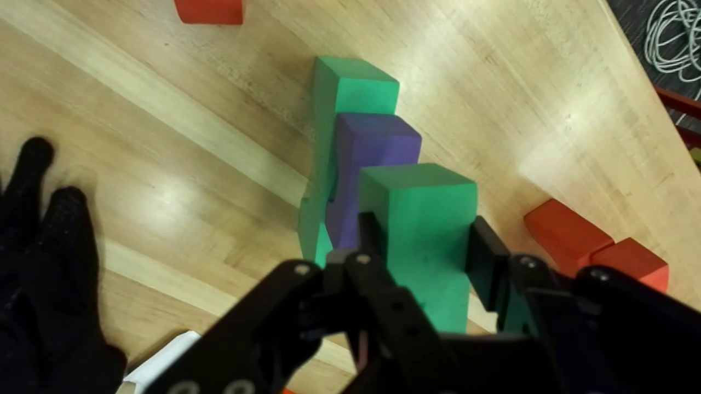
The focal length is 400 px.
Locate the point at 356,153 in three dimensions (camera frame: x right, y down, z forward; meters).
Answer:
(0.003, -0.022, 0.202)

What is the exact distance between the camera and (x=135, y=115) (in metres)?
0.278

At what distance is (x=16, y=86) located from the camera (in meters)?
0.255

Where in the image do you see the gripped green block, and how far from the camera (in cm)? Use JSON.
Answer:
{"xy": [429, 263], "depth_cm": 15.6}

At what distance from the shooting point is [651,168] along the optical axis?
416 mm

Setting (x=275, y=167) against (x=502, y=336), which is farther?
(x=275, y=167)

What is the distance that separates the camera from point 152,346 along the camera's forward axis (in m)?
0.376

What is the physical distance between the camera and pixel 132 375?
0.381 metres

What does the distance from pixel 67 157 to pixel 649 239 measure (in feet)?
1.907

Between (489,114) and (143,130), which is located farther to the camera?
(489,114)

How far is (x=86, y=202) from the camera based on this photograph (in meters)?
0.289

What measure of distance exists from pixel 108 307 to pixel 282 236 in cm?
16.0

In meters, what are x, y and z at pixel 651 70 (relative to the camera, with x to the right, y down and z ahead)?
(1.132, -0.478, 1.513)

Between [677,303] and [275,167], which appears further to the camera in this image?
[275,167]

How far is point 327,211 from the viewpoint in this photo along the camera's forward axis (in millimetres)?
249

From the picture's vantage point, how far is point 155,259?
0.334m

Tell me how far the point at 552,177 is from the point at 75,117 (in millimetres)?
402

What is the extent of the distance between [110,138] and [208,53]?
0.092 metres
